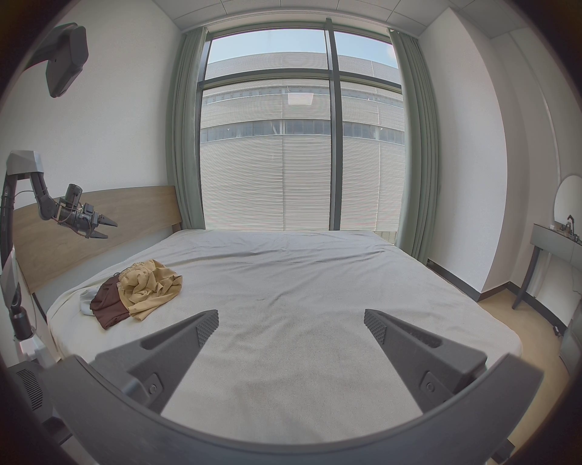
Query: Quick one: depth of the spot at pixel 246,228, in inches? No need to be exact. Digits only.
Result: 64
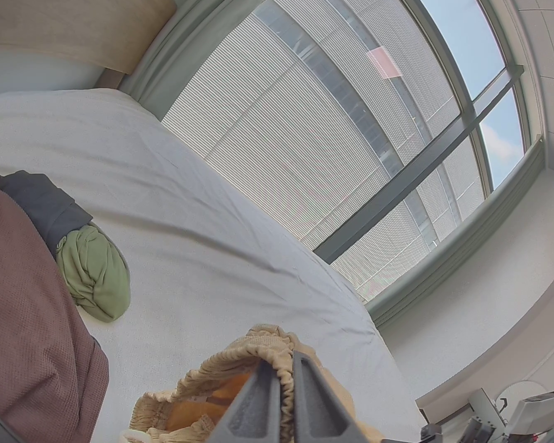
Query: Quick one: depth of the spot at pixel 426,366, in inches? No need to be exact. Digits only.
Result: 52
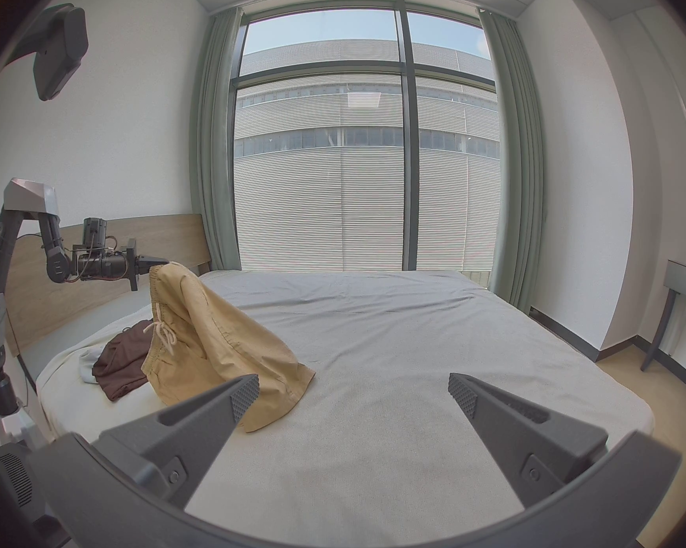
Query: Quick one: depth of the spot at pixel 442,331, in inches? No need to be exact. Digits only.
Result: 26
